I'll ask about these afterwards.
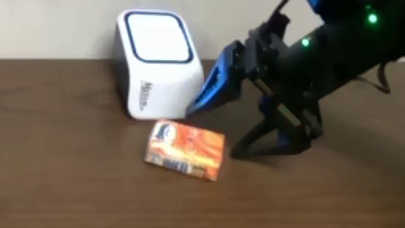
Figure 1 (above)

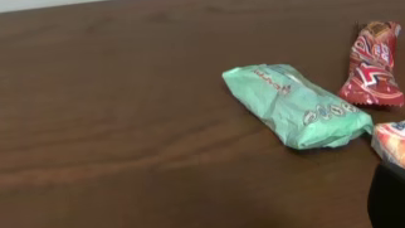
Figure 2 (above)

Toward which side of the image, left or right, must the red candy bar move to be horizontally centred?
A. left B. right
A.
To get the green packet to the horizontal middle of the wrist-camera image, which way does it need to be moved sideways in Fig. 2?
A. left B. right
A.
